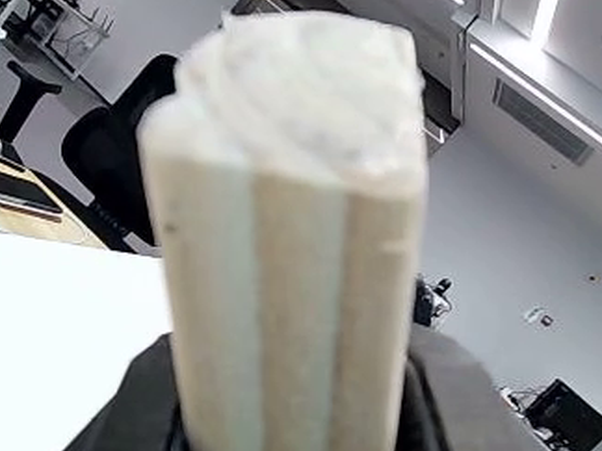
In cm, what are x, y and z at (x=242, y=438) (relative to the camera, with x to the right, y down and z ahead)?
(-0.7, 2.3, 5.9)

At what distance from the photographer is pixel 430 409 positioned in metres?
0.062

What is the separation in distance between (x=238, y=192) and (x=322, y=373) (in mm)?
20

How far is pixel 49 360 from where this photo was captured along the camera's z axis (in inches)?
20.86

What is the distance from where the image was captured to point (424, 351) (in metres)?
0.071

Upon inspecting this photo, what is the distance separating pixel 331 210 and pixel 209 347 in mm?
19

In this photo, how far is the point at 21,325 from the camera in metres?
0.551

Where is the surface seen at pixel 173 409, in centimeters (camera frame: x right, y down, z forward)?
(-1.5, 2.2, 6.5)

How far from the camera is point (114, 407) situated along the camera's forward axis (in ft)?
0.216

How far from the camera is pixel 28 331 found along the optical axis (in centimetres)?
55.2

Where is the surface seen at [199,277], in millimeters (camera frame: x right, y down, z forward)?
(-10, 5, 55)

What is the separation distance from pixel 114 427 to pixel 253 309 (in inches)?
0.94

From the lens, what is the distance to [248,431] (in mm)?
59

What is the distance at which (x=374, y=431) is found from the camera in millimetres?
59

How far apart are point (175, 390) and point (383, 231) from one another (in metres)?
0.034

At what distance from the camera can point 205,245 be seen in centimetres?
5.4
